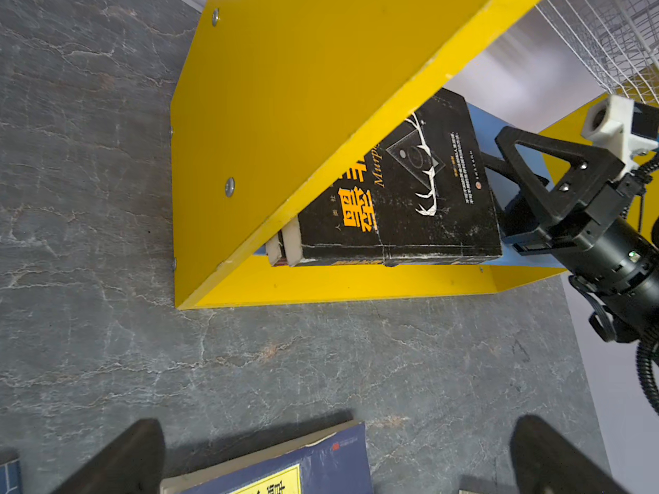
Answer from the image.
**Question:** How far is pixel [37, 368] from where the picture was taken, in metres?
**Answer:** I'd say 0.239 m.

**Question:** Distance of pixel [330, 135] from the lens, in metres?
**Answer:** 0.126 m from the camera.

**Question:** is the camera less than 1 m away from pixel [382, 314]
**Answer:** Yes.

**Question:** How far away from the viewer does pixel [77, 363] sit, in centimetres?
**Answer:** I'd estimate 25.2 cm.

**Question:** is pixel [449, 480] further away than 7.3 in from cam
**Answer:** Yes.

